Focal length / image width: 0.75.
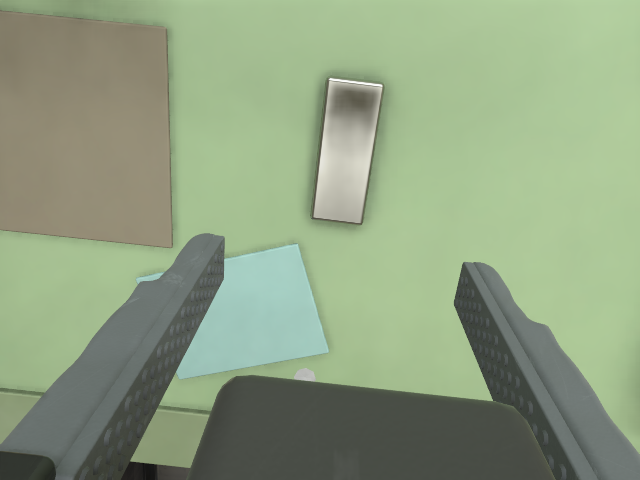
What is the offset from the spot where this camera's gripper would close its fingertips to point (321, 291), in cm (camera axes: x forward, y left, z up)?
(17.4, 0.6, -2.6)

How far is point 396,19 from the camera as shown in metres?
0.274

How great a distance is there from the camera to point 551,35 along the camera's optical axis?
27.3 cm

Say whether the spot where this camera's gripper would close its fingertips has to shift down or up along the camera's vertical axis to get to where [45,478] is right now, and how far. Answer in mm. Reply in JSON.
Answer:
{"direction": "down", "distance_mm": 24}

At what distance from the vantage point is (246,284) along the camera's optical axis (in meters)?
0.340

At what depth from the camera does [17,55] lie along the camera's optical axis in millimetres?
289

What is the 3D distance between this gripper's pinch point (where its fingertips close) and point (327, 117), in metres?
0.146

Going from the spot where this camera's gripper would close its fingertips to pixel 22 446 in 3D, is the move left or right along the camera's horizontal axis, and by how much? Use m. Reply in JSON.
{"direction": "left", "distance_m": 0.054}

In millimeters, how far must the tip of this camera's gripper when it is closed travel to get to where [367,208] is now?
154

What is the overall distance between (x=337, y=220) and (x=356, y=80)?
0.284 feet

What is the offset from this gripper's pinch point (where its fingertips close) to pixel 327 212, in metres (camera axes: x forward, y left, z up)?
(0.143, 0.002, 0.028)

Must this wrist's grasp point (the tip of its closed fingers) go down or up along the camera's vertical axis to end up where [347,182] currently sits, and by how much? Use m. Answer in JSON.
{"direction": "up", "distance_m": 0.046}

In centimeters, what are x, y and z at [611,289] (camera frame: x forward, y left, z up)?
(33.0, -19.8, -3.4)

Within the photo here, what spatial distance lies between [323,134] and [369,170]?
36 mm

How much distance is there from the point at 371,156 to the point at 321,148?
0.101ft

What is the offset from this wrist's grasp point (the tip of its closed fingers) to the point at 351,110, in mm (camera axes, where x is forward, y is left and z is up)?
(118, -11, 87)

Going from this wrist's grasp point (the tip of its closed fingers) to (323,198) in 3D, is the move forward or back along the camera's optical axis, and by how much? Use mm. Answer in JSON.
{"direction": "forward", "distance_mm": 140}

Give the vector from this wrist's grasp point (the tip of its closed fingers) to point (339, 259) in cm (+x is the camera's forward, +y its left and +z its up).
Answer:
(16.4, -0.6, -0.3)

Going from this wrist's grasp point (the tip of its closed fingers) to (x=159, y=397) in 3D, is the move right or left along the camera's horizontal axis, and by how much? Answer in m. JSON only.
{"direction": "left", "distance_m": 0.044}

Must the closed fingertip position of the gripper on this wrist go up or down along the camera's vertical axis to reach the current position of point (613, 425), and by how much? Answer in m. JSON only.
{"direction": "down", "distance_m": 0.026}
